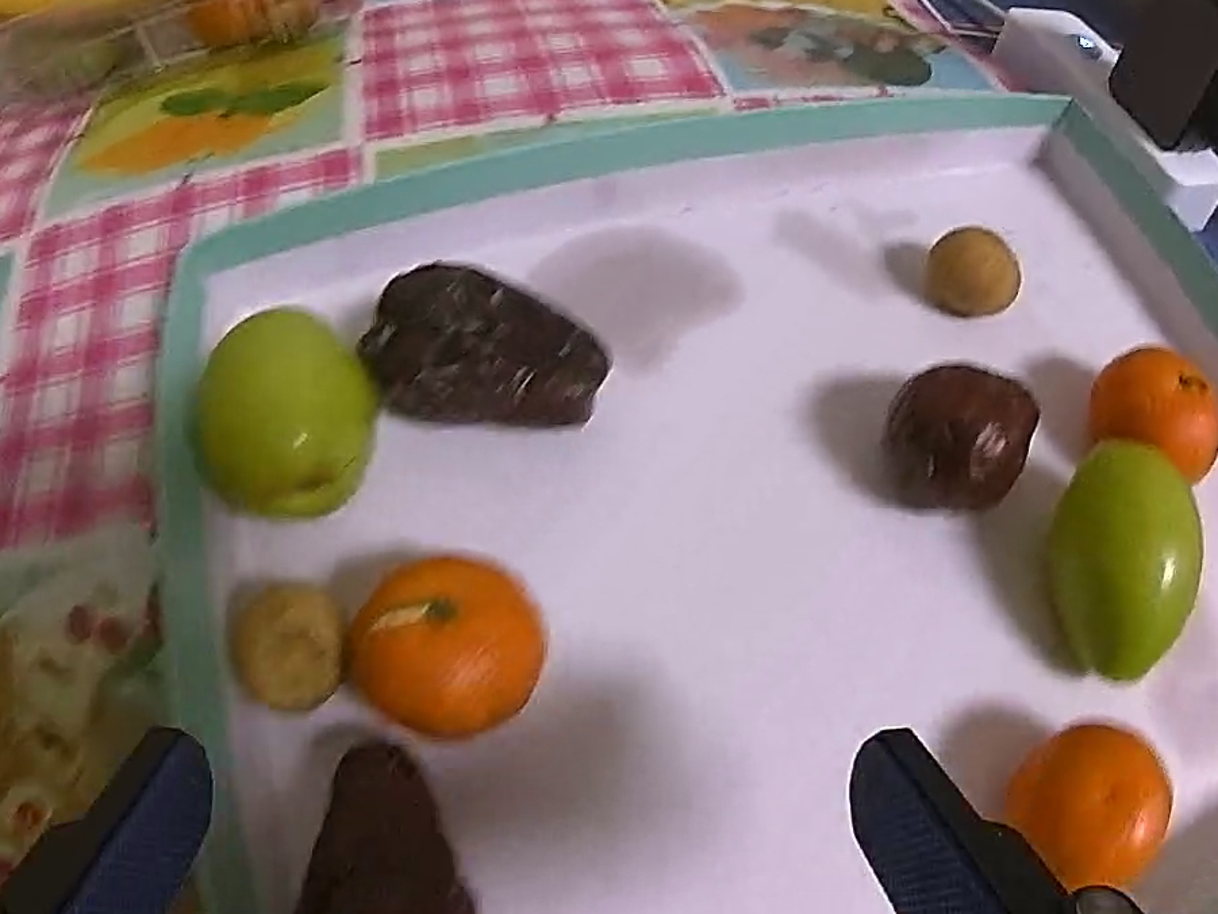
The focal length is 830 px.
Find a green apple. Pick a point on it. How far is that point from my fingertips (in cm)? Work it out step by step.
Where the fingertips would meet: pixel (531, 735), depth ≈ 12.9 cm
Green apple: pixel (287, 414), depth ≈ 16.1 cm
Forward = object depth - fingertip depth = 16.1 - 12.9 = 3.2 cm
Right of the fingertips ≈ -4.9 cm
Down from the fingertips ≈ -5.5 cm
Straight-line distance = √(forward² + right² + down²) = √(3.2² + (-4.9)² + (-5.5)²) = 8.0 cm
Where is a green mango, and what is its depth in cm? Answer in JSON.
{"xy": [1125, 560], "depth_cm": 14.0}
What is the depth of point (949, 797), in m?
0.084
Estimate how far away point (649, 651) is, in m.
0.170
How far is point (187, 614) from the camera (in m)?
0.155
